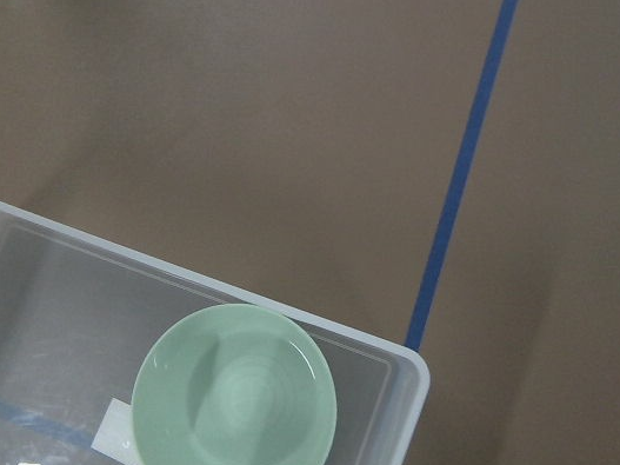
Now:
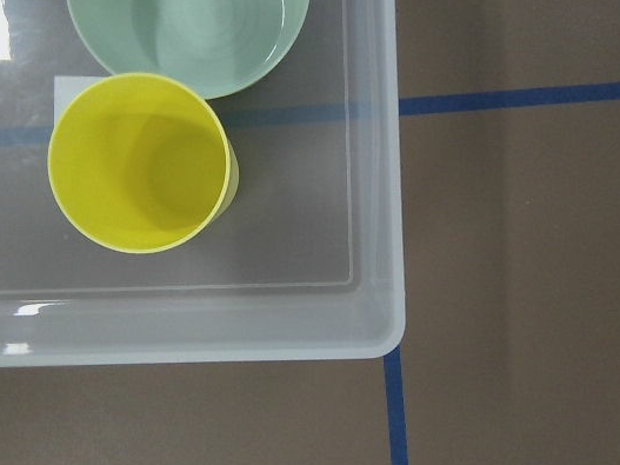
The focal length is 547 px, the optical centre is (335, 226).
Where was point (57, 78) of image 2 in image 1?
[113, 401]
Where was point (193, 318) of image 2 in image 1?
out of view
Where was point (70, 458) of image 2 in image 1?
out of view
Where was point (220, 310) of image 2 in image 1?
out of view
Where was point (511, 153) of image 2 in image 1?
out of view
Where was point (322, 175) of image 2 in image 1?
out of view
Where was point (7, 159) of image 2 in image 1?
[47, 456]
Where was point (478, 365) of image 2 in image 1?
out of view
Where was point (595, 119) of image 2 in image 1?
out of view
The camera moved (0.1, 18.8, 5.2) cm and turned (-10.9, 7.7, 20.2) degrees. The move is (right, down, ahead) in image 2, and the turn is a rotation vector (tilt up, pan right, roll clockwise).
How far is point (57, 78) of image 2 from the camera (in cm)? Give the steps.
Same point in image 1: (113, 401)
Lens distortion: small
Without the rotation = (113, 401) rotated by (10.9, -7.7, -20.2) degrees = (97, 378)
Shift in y = 378 - 78 = 300 px
Pixels from centre = 378 - 226 = 152 px
Depth = (focal length × move down - pixels from centre × move ahead) / shift = (547 × 18.8 - 152 × 5.2) / 300 = (10283.6 - 790.4) / 300 = 9493.2 / 300 = 31.6 cm
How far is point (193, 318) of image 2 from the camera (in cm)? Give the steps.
Same point in image 1: out of view, so can't triangulate
Depth by eye ≈ 29.0 cm
